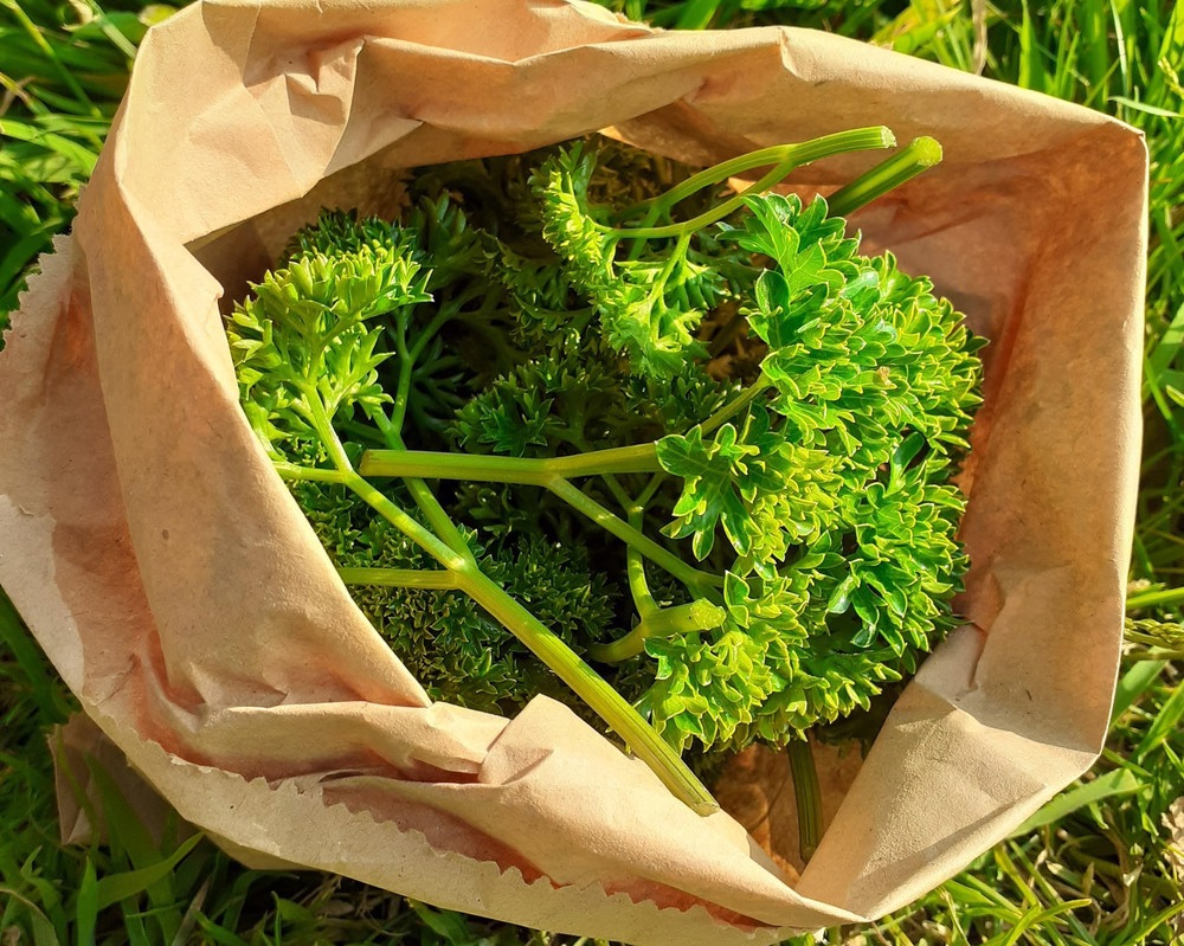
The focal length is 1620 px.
Not the length, the width: how wide is the parsley bunch? Somewhere near 15 centimeters.
Work out how far the green grass blade seen at x=1081, y=799 is from the parsley bunch seen at x=625, y=436. About 15 centimeters.
